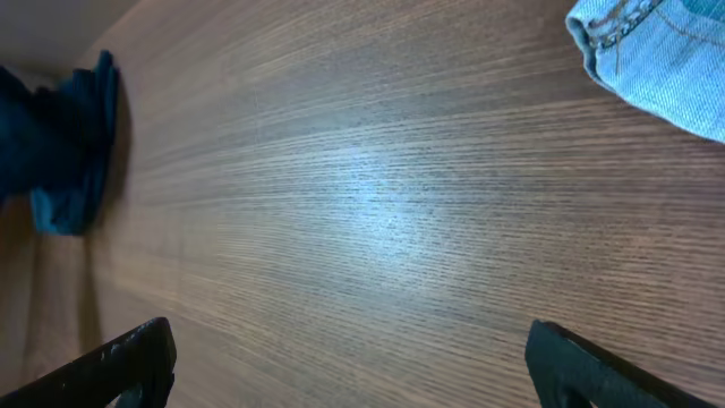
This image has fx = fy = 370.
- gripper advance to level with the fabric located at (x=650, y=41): 6.3 cm
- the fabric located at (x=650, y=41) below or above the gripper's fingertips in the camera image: above
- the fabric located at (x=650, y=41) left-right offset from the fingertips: right 9.8 cm
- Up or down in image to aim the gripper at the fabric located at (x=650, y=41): up
